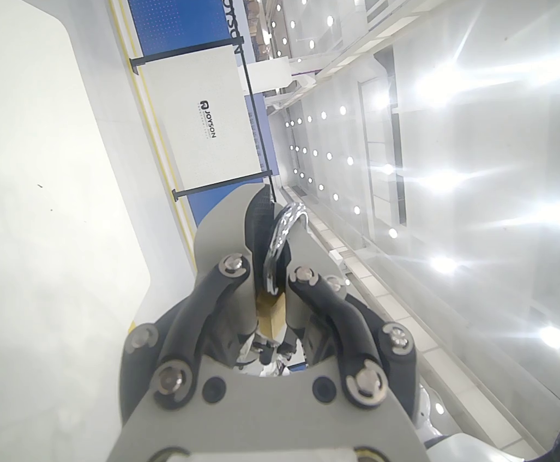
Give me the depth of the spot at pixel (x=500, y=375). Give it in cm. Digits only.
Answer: 495
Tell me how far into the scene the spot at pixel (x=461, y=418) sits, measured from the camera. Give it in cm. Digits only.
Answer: 564
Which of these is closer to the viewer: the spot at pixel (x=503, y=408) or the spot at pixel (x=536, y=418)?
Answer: spot at pixel (x=536, y=418)
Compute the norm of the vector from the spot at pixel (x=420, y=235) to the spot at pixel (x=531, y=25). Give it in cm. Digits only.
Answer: 420
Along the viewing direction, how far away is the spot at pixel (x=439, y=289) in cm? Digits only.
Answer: 598
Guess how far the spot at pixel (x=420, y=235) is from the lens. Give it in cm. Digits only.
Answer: 603
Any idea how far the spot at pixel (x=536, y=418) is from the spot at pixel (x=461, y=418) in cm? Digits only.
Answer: 163
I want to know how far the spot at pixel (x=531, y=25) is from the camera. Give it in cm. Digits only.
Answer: 273
